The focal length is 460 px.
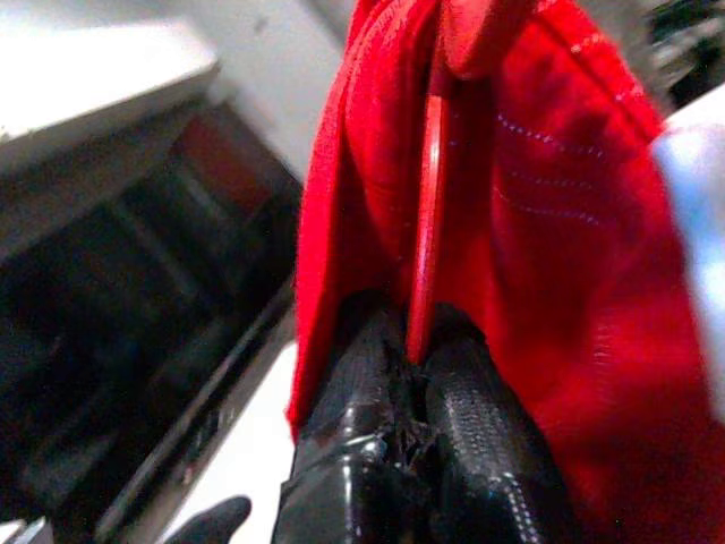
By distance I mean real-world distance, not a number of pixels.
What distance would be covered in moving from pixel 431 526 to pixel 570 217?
2.86 inches

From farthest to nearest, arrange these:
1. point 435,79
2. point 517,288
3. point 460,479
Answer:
point 517,288 → point 435,79 → point 460,479

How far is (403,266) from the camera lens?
90 millimetres

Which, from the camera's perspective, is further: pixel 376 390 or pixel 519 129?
pixel 519 129

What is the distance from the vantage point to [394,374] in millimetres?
64

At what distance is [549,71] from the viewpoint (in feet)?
0.30

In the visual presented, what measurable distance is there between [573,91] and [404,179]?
0.04 m

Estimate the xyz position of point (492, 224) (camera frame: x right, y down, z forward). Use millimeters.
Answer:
(30, -10, 108)

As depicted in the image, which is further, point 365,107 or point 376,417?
point 365,107

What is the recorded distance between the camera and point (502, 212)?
4.17 inches

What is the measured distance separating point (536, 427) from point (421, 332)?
0.068 feet

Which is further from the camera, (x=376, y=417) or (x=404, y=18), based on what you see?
(x=404, y=18)

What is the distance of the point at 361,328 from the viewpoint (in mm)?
72

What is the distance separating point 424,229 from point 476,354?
0.02 m

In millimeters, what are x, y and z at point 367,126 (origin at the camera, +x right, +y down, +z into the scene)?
(1, -27, 86)

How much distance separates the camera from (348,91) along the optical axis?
0.292 ft

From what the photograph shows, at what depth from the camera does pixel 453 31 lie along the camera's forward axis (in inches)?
2.70

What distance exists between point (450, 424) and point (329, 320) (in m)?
0.03

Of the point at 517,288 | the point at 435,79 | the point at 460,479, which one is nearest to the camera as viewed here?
the point at 460,479

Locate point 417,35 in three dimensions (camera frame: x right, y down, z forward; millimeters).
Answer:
(10, -42, 82)

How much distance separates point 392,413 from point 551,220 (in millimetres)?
65

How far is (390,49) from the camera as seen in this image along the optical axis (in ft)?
0.28

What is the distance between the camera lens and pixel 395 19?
0.284ft
